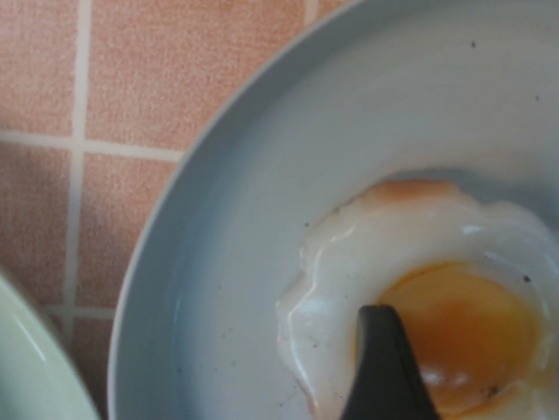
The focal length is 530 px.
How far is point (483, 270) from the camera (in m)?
0.121
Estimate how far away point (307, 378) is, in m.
0.128
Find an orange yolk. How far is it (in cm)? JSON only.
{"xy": [469, 322], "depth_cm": 12.0}
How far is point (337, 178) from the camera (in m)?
0.124
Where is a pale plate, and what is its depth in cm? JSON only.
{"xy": [10, 363], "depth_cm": 12.3}
